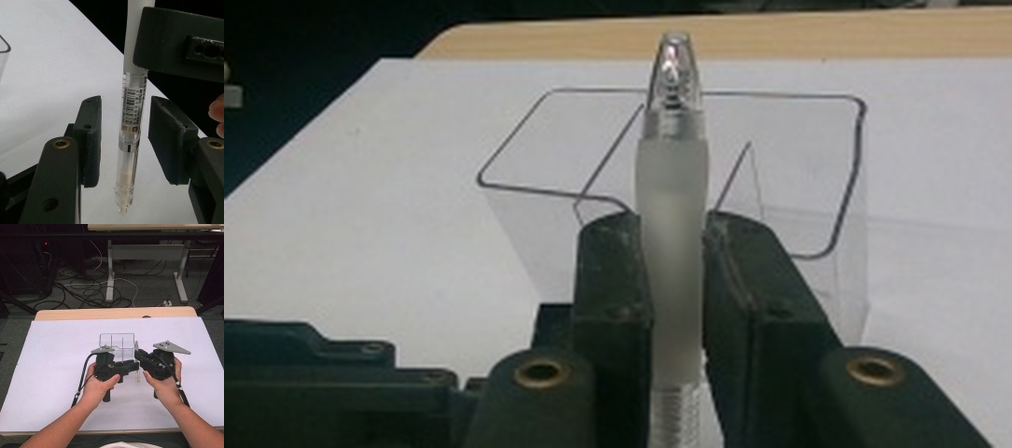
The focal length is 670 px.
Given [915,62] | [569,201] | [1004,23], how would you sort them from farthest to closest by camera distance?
[1004,23] → [915,62] → [569,201]

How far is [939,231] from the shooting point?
301 mm

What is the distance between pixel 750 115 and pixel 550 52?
1.181 feet

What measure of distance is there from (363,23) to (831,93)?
117.5 cm

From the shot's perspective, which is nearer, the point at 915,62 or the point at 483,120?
the point at 915,62

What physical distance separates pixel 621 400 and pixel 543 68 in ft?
1.56

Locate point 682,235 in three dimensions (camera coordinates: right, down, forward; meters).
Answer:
(0.009, 0.001, 0.089)

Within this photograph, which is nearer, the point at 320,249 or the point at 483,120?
the point at 320,249

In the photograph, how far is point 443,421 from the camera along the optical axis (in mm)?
138

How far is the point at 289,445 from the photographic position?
132mm

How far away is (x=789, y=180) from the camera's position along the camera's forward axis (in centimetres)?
25.5

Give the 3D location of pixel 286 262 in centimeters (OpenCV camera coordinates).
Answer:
(-21.2, 2.5, 42.4)

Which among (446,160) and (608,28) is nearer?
(446,160)

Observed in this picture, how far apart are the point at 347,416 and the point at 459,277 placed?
23.8 centimetres

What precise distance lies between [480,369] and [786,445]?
258 mm

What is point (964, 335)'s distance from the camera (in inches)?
10.26

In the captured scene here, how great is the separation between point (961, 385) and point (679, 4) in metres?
1.62

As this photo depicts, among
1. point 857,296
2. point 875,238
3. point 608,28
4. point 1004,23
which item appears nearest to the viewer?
point 857,296

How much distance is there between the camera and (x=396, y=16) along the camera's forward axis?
140.9 cm

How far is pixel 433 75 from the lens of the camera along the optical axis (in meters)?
0.57

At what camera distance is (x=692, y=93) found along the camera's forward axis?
0.09 m

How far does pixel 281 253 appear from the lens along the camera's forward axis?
0.43 meters

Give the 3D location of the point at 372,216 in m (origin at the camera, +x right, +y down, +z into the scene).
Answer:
(-0.161, -0.005, 0.436)
